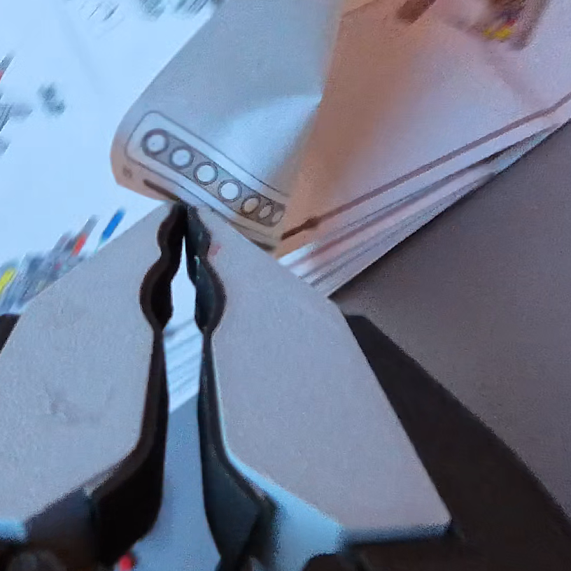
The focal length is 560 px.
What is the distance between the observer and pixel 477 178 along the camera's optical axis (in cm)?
23.7

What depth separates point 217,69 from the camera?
5.03 inches

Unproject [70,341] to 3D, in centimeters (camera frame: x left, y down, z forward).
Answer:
(3.5, 0.9, 8.6)

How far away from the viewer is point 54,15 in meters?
0.22

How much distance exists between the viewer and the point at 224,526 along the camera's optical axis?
7.8 centimetres

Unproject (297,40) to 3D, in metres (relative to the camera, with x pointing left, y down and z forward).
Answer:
(-0.002, -0.058, 0.133)

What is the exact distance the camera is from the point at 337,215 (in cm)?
22.5

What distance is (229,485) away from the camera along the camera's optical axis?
7.2 cm

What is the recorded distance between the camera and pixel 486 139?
24.8cm

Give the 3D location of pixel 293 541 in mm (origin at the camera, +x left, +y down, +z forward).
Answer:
(0, 30, 70)

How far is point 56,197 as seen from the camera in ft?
0.69

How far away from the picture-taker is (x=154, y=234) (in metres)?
0.11
